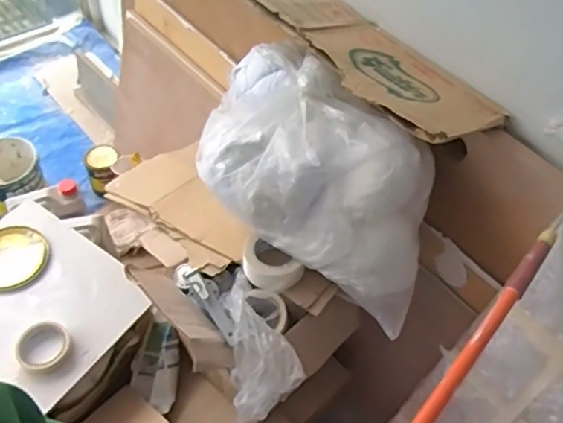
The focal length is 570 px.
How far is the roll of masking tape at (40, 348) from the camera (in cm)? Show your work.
Edge pixels: (15, 346), (71, 345)
Physical span ≈ 10.5 cm
Span in pixels = √((71 - 15)² + (346 - 345)²) = 56 px
Depth = focal length × physical span / span in pixels = 570 × 10.5 / 56 = 106.9 cm
